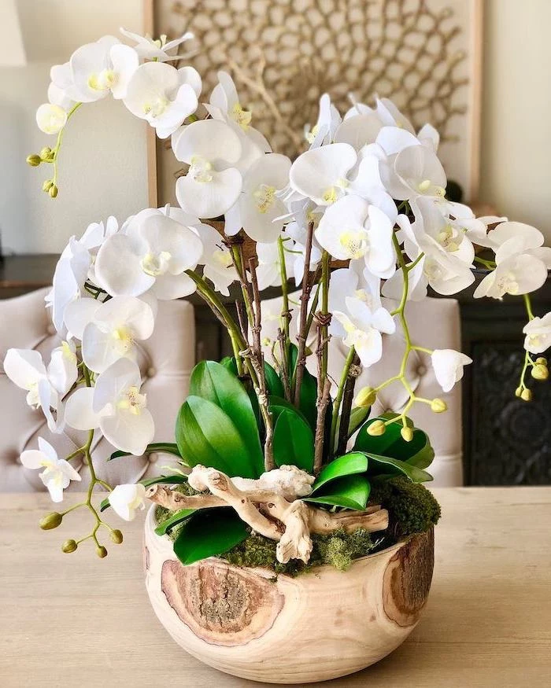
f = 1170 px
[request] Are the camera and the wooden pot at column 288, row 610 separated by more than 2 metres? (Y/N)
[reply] N.
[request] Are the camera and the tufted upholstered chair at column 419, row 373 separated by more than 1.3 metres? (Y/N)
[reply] Y.
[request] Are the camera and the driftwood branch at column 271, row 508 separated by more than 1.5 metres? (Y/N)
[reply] N.
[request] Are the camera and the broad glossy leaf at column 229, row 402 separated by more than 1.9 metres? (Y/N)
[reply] N.
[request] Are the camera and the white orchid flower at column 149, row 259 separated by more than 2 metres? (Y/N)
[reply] N.
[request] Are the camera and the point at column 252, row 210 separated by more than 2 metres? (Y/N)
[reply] N.
